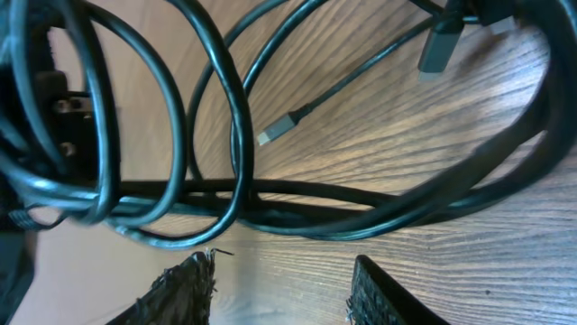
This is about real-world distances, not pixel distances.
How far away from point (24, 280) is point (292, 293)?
236mm

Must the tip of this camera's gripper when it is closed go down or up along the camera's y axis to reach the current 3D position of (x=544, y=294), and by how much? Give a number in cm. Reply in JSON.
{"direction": "down", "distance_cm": 3.0}

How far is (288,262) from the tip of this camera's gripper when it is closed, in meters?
0.239

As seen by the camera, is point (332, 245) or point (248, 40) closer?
point (332, 245)

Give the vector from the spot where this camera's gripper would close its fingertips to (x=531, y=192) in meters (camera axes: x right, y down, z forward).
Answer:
(0.115, -0.020, 0.040)

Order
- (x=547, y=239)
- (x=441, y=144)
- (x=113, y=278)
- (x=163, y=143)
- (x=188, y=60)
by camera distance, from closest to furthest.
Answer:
(x=547, y=239) → (x=441, y=144) → (x=188, y=60) → (x=163, y=143) → (x=113, y=278)

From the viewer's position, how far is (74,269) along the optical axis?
0.828 metres

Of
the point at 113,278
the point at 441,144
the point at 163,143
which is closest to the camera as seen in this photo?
the point at 441,144

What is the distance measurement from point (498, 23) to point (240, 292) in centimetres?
44.6

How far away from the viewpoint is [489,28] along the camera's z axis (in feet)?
0.445

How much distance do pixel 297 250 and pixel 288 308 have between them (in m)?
0.089

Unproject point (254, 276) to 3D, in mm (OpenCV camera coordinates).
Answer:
(-43, 157, 397)

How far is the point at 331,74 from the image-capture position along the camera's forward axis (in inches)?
8.54

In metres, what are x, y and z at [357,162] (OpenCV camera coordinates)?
(0.052, 0.001, 0.214)

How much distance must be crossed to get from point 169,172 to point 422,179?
566 mm

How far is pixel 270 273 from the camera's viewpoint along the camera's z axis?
359mm

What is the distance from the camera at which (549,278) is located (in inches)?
5.41

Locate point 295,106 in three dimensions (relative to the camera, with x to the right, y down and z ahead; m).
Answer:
(0.008, -0.047, 0.257)

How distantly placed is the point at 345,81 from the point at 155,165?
2.107ft

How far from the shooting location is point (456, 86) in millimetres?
152

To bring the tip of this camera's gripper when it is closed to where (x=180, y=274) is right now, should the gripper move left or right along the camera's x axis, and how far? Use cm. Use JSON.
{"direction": "left", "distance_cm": 2.6}

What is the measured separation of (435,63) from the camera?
5.98 inches

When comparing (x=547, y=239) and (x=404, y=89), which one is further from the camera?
(x=404, y=89)

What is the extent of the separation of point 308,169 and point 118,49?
24.54 inches

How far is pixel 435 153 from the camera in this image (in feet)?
0.551

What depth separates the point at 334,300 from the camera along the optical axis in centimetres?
26.9
